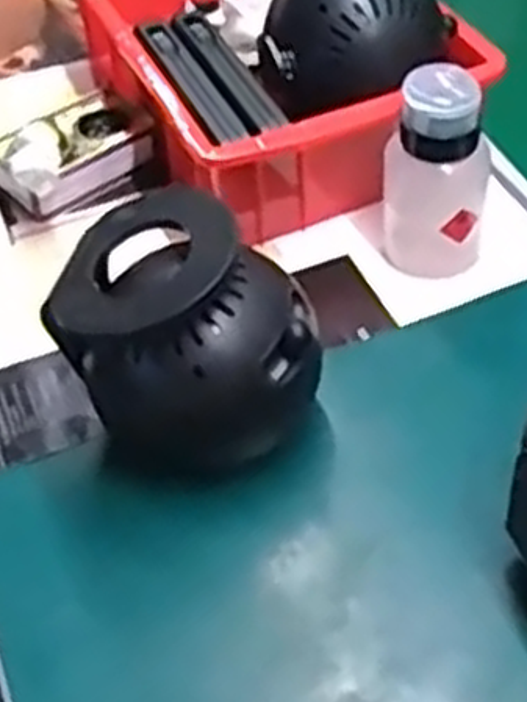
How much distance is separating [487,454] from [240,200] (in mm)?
220

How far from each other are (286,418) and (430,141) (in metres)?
0.167

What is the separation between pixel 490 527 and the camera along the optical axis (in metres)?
0.552

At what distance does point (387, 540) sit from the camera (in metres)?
0.552

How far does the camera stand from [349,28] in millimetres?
648

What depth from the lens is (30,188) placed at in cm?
68.9

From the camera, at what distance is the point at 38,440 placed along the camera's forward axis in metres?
0.607

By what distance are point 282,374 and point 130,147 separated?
0.249 metres

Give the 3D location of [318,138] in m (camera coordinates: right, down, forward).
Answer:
(0.031, -0.120, 0.639)

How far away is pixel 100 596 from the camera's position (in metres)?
0.559

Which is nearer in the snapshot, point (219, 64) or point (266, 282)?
point (266, 282)

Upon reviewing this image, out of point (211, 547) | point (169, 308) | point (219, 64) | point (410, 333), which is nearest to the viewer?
point (169, 308)

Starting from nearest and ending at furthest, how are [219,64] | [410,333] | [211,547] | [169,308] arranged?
[169,308], [211,547], [410,333], [219,64]

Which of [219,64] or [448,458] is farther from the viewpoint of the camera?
[219,64]

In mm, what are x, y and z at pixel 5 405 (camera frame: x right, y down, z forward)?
(-133, 27, 624)

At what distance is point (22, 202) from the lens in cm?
70.8

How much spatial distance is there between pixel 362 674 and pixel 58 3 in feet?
1.918

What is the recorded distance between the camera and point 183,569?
56.1cm

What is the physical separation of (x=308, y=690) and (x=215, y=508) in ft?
0.338

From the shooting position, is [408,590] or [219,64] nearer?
[408,590]

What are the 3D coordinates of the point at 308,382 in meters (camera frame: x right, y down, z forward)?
(0.023, 0.015, 0.575)

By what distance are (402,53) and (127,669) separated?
0.361 m

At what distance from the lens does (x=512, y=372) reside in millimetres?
610
